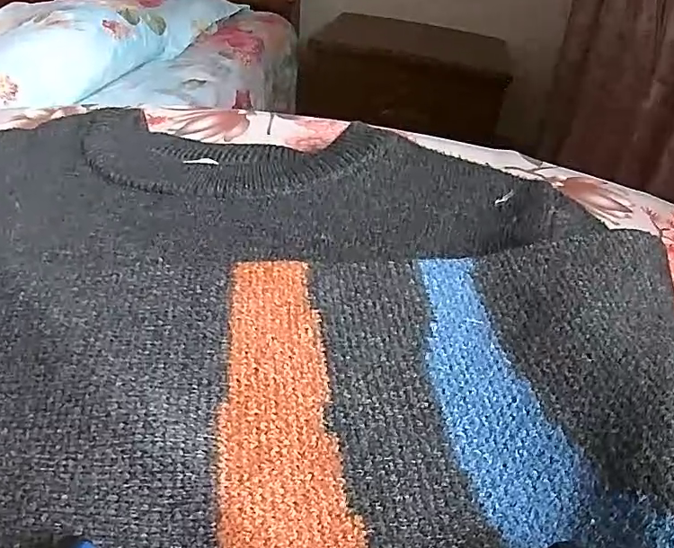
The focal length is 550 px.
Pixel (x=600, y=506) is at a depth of 0.111 m.
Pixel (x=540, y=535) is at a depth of 0.109 m.
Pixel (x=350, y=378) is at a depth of 0.143 m.
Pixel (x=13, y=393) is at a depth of 0.126 m.
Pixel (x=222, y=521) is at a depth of 0.109 m.
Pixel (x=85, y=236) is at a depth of 0.190 m.
